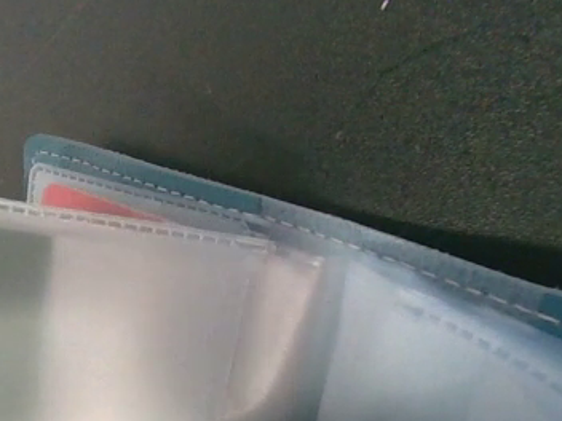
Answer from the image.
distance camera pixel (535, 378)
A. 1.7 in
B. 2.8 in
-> B
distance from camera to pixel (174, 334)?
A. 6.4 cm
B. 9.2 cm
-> B
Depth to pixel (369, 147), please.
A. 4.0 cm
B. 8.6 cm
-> B
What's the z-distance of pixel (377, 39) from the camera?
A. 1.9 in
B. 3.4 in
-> B
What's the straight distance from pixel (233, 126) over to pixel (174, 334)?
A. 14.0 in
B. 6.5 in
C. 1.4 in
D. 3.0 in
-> C
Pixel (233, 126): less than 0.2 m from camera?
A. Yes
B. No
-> A
